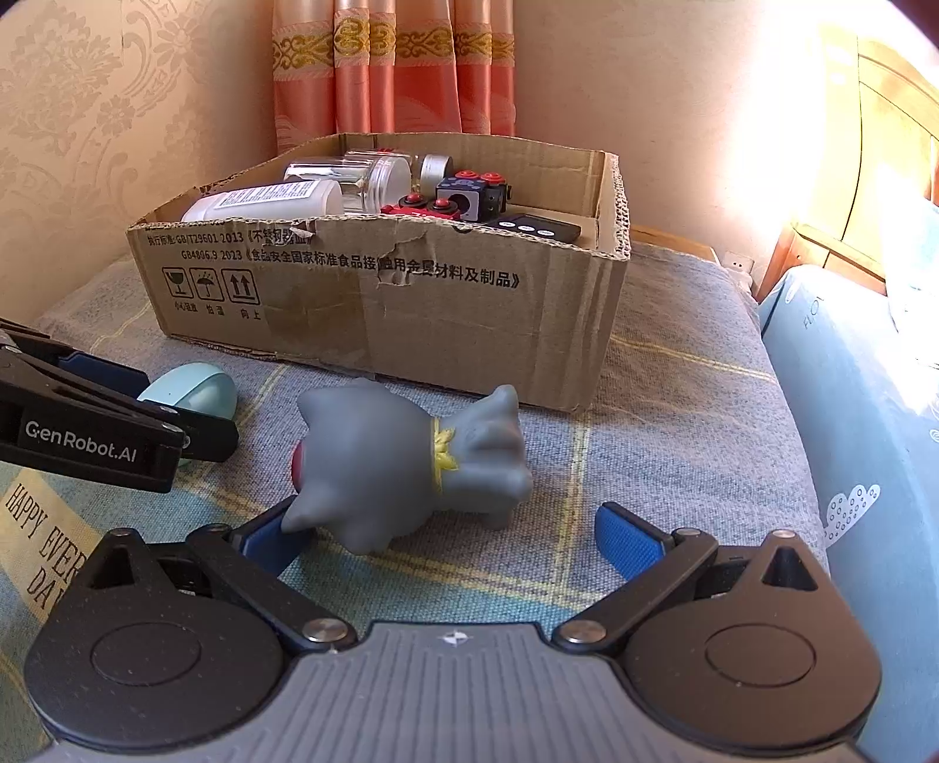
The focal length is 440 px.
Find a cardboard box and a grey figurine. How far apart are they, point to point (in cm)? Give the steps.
Cardboard box: pixel (458, 306), depth ≈ 16.2 cm
Grey figurine: pixel (376, 465), depth ≈ 12.2 cm
Offset across the image ≈ 5.9 cm
Depth offset = 16.2 − 12.2 = 4.0 cm
Straight-line distance = √(offset across the image² + depth offset²) = √(5.9² + 4.0²) = 7.1 cm
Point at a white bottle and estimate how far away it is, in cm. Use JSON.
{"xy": [304, 199], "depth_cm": 18.6}
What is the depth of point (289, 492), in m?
0.161
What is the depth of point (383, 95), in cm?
46.7
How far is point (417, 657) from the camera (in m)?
0.052
